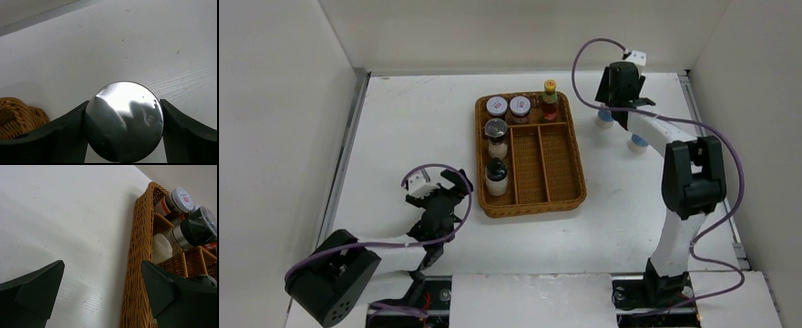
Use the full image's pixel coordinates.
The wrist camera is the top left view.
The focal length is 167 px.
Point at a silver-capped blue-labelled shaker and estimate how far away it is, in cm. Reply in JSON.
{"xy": [123, 126], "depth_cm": 10.8}
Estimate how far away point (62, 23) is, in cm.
30.0
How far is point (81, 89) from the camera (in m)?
0.276
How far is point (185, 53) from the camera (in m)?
0.278
